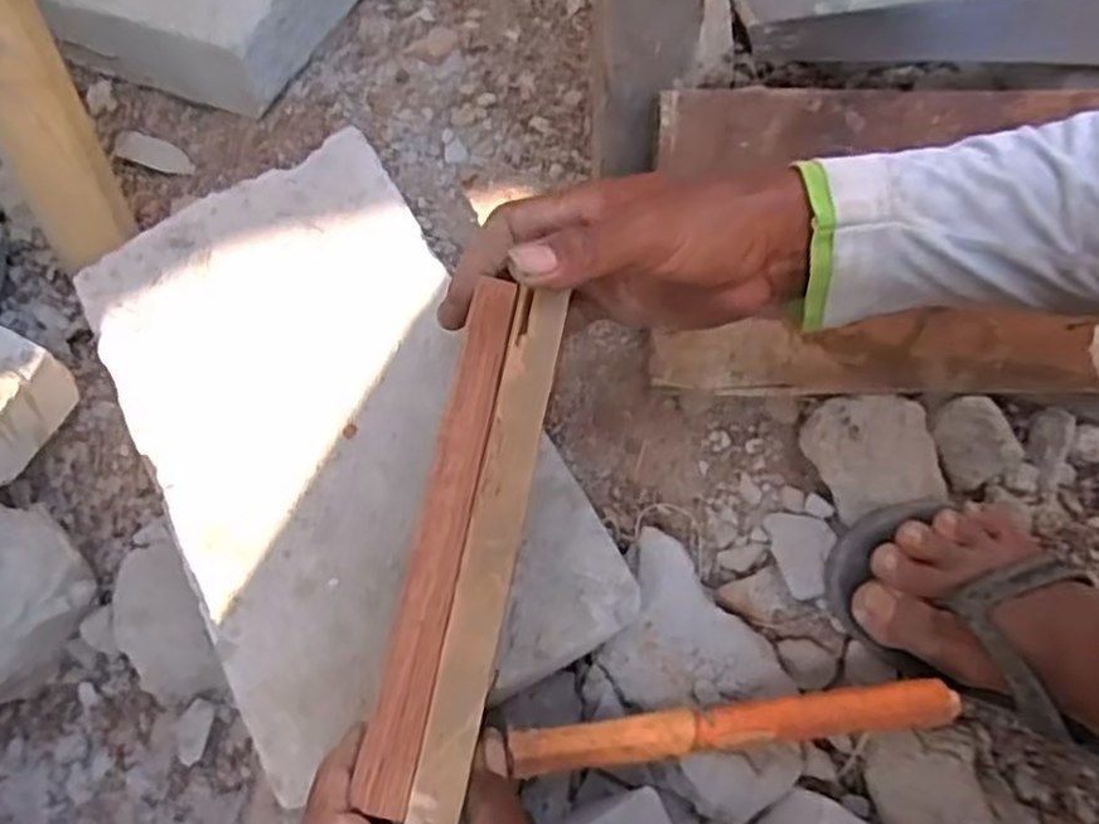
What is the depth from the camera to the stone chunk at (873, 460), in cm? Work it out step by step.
Edges: (799, 446), (926, 414)
Physical span across the line of sight ≈ 8.3 cm
Apparent span = √((926 - 799)² + (446 - 414)²) = 131 px
Focal length ≈ 880 px
Distance from the camera = focal length × physical span / apparent span = 880 × 8.3 / 131 = 55.8 cm
